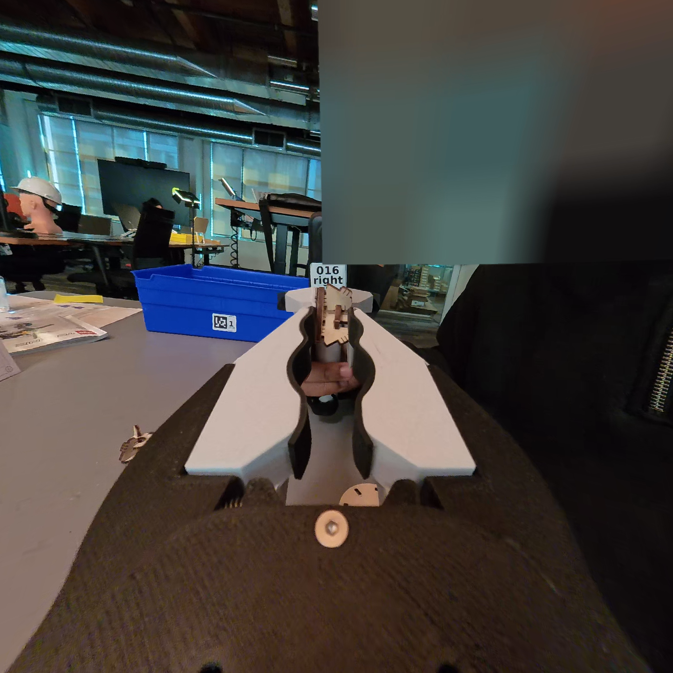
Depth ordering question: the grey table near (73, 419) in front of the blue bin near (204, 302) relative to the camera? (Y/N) Y.
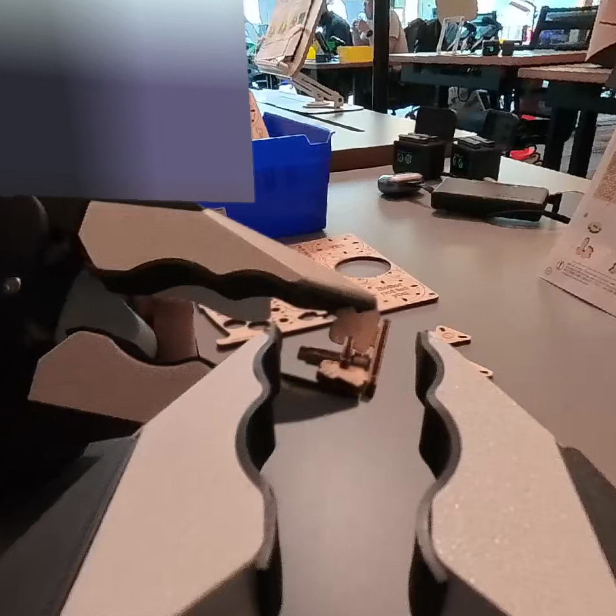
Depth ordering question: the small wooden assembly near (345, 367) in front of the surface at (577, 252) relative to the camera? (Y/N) Y.
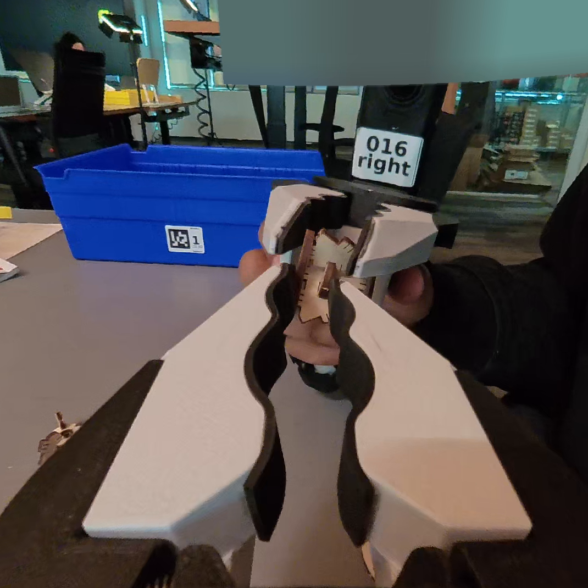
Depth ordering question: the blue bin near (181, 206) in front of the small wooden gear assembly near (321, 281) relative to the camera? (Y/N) N.
